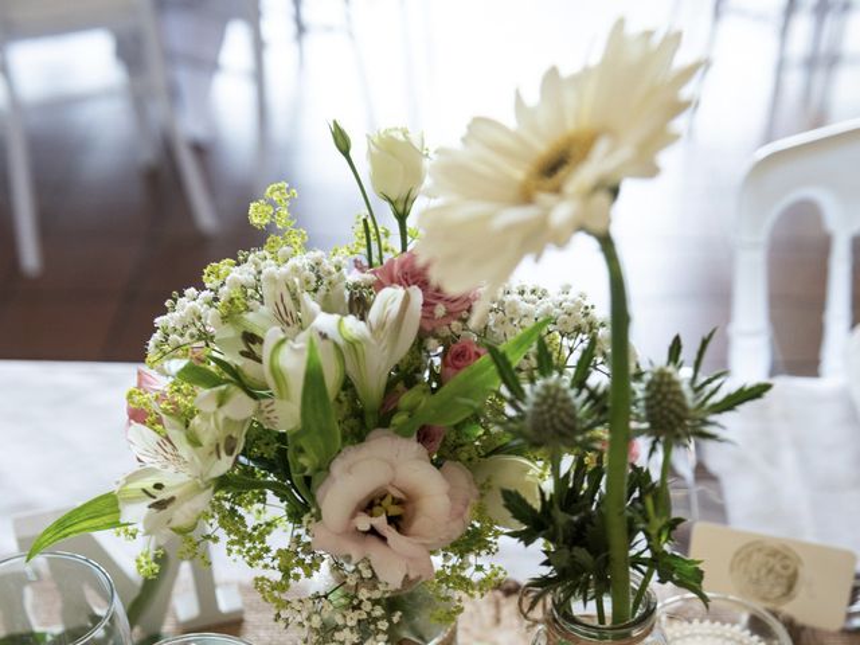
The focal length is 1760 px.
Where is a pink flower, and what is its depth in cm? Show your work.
Pixel: (391, 507)
Edges: (320, 511), (477, 497)
Size in the image = sqrt((477 - 320)^2 + (511 - 497)^2) = 158 px
Actual size ≈ 6.5 cm
Depth = focal length * actual size / size in the image = 1760 * 6.5 / 158 = 72.4 cm
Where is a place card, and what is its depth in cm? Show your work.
Pixel: (777, 573)
Edges: (691, 544), (849, 597)
Size in the image = sqrt((849 - 691)^2 + (597 - 544)^2) = 167 px
Actual size ≈ 9.2 cm
Depth = focal length * actual size / size in the image = 1760 * 9.2 / 167 = 97.0 cm
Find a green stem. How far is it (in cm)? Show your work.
Pixel: (617, 436)
Edges: (606, 234), (620, 624)
Size in the image = sqrt((620 - 606)^2 + (624 - 234)^2) = 390 px
Actual size ≈ 15.0 cm
Depth = focal length * actual size / size in the image = 1760 * 15.0 / 390 = 67.7 cm
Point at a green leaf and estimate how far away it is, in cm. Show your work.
Pixel: (469, 386)
Edges: (399, 434), (547, 324)
Size in the image = sqrt((547 - 399)^2 + (434 - 324)^2) = 184 px
Actual size ≈ 7.7 cm
Depth = focal length * actual size / size in the image = 1760 * 7.7 / 184 = 73.7 cm
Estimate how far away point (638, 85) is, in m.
0.627
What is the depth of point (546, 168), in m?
0.638
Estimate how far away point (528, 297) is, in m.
0.787
